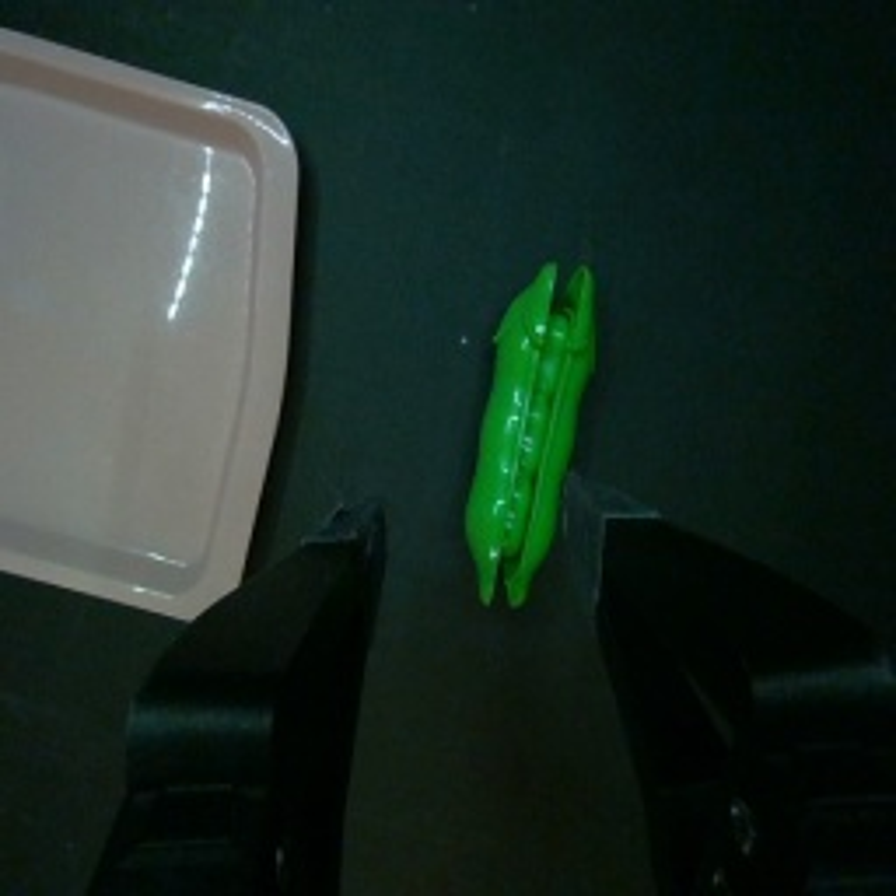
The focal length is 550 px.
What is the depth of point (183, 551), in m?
0.210
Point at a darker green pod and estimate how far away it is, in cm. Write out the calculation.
Position in the image: (526, 439)
Edges: (483, 427), (573, 441)
Span in the image = sqrt((573 - 483)^2 + (441 - 427)^2) = 91 px
Actual span: about 3.0 cm
Depth = focal length * actual span / span in the image = 550 * 3.0 / 91 = 18.1 cm
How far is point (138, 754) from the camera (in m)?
0.070
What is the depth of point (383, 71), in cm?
20.1
